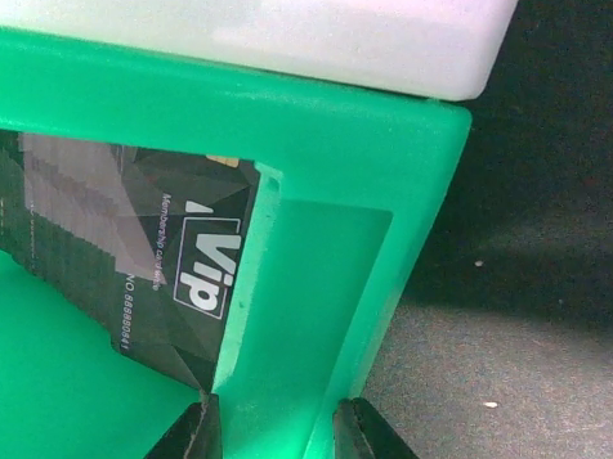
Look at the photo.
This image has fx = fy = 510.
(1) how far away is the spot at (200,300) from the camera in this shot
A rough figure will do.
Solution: 5 in
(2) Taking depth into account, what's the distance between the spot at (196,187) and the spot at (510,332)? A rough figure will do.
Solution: 3 in
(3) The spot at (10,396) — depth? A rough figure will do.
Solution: 5 in
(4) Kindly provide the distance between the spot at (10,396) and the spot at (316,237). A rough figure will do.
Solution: 4 in
